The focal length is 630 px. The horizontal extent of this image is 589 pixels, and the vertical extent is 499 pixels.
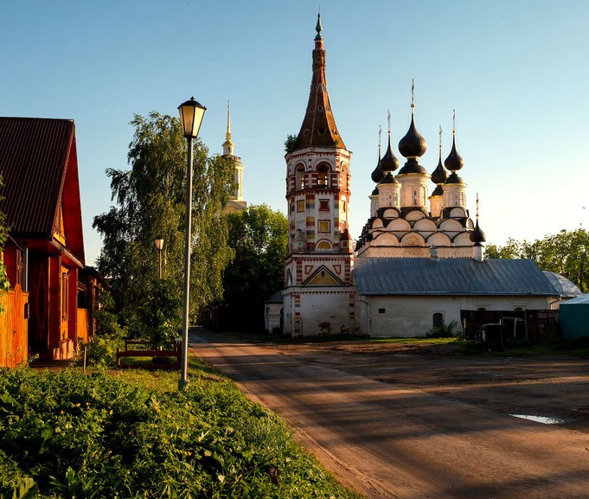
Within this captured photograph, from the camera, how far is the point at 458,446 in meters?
9.02

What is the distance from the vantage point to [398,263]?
148ft

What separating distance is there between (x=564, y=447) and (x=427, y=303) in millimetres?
33487

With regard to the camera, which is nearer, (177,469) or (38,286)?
(177,469)

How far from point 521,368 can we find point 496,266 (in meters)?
26.8

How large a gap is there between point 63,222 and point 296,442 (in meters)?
13.2

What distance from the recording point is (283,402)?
1346cm

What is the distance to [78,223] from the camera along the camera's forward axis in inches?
779

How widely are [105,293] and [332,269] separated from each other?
2249 cm

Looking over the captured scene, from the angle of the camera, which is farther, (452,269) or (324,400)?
(452,269)

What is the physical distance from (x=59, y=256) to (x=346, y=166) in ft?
95.9

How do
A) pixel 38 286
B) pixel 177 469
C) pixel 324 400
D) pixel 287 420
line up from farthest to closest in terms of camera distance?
1. pixel 38 286
2. pixel 324 400
3. pixel 287 420
4. pixel 177 469

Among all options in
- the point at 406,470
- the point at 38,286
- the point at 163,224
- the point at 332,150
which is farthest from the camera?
the point at 332,150

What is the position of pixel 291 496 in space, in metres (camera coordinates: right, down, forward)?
(-0.03, 2.13, 5.45)

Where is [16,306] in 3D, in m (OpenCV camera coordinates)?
(-6.18, 1.27, 13.96)

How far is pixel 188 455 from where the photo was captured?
228 inches

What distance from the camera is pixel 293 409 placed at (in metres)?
12.5

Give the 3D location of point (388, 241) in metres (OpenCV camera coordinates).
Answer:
(8.39, -0.70, 55.90)

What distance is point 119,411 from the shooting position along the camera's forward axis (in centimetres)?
692

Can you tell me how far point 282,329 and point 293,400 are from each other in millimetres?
34510

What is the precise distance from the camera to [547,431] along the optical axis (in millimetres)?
10047

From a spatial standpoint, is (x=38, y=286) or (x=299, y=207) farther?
(x=299, y=207)

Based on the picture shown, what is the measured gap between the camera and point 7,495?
396 centimetres
